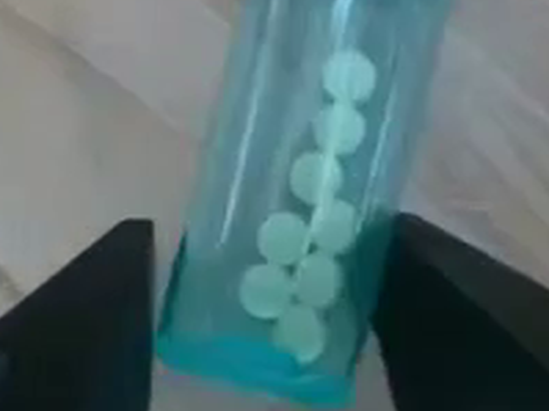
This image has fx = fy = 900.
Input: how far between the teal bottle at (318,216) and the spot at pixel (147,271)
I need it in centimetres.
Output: Roughly 2.2 centimetres in a straight line.
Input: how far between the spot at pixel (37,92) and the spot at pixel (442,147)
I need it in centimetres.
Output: Roughly 5.2 centimetres in a straight line.
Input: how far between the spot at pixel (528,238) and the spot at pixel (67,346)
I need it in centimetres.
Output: Roughly 6.1 centimetres in a straight line.
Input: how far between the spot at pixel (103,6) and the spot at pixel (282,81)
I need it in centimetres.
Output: Roughly 2.8 centimetres in a straight line.
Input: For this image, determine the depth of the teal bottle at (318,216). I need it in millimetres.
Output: I'd estimate 103 millimetres.
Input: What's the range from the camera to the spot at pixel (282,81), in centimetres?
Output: I'd estimate 10.4 centimetres.
